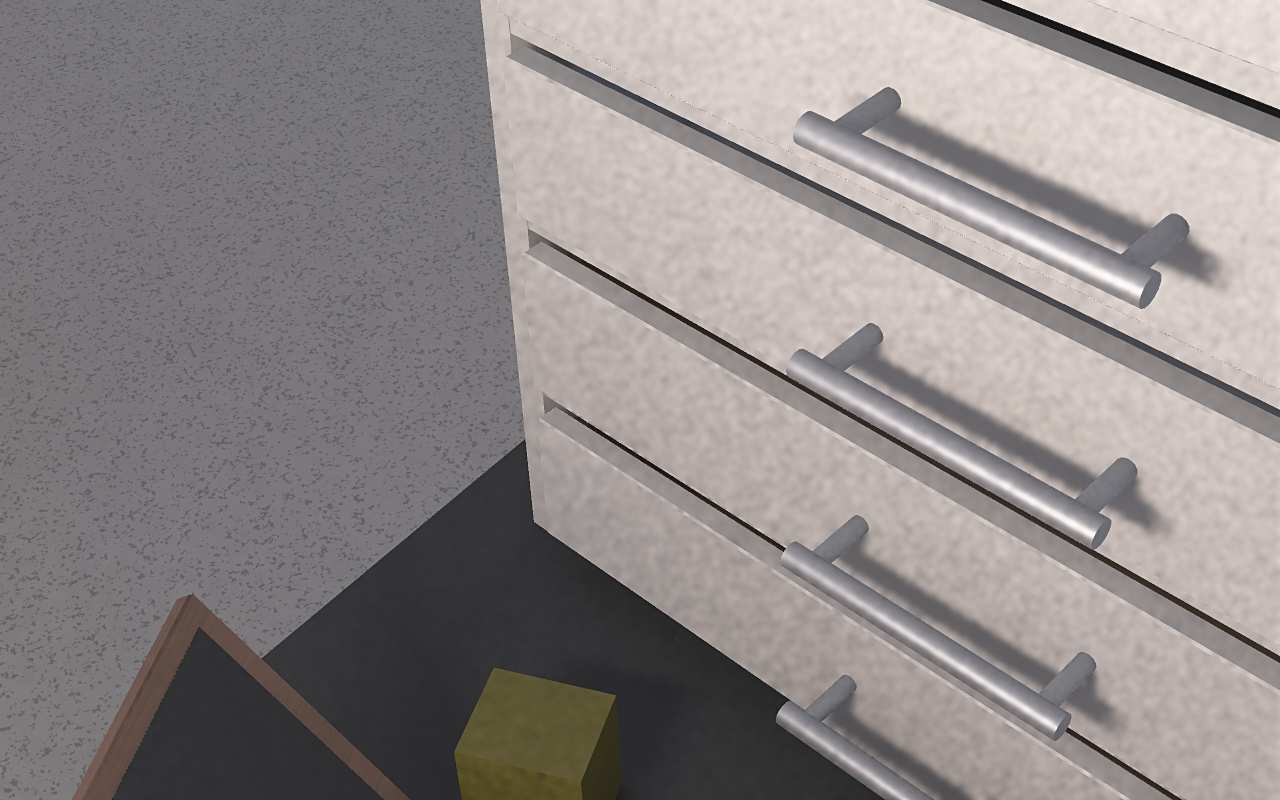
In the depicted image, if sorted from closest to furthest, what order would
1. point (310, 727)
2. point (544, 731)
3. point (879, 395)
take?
point (879, 395) < point (310, 727) < point (544, 731)

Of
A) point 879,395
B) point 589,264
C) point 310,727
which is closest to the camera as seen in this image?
point 879,395

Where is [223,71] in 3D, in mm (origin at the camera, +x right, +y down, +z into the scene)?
(-670, -528, 2894)

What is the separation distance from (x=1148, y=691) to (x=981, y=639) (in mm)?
71

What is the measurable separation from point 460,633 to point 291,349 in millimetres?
1577

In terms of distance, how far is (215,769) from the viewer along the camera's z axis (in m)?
0.621

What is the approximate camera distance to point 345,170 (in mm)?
2674

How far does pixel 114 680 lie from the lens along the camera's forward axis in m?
1.962

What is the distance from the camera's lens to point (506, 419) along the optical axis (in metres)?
2.255

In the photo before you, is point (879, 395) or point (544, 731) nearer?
point (879, 395)

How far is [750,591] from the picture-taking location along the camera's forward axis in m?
0.768

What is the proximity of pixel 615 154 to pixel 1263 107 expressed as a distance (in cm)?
23.1

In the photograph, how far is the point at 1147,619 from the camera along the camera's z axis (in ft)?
1.966

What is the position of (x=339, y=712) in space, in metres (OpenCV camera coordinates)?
(-0.136, 0.142, 0.816)

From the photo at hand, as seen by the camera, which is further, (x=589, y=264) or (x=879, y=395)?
(x=589, y=264)

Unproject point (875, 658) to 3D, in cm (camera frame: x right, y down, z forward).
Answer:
(9.5, 10.4, 72.7)

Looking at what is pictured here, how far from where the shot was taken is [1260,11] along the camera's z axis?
17.83 inches

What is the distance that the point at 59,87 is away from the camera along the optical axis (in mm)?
2873

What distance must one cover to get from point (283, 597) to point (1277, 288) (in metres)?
1.676

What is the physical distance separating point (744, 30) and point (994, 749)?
298mm

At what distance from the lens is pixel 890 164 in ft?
1.725

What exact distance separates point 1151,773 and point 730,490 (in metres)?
0.200

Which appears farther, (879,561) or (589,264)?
(589,264)
